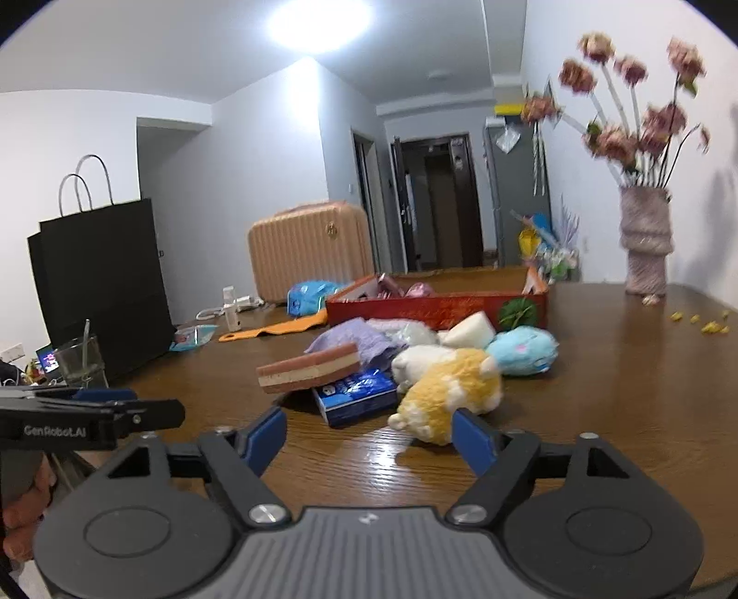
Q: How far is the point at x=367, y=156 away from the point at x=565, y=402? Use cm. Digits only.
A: 438.8
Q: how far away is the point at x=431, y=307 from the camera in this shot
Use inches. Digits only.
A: 18.5
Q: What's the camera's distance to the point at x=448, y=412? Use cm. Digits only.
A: 24.6
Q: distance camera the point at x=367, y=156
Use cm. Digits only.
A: 399.7
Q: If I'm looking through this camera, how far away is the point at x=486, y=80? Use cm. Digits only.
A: 327.4
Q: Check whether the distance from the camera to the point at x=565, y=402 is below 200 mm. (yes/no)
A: No
